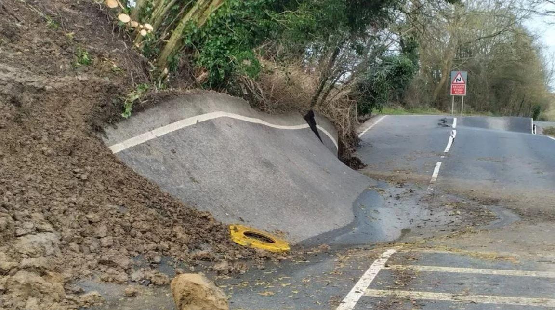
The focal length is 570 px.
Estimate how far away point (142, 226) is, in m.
6.641
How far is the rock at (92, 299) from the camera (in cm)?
492.6
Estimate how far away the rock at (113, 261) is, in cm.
576.2
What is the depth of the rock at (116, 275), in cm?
548.0
